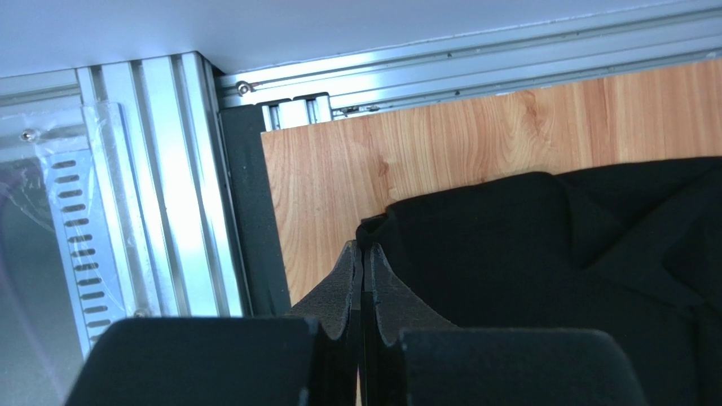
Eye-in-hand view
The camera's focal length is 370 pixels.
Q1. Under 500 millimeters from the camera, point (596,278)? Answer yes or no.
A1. yes

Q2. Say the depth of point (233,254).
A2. roughly 284 millimeters

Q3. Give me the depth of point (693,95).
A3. roughly 273 millimeters

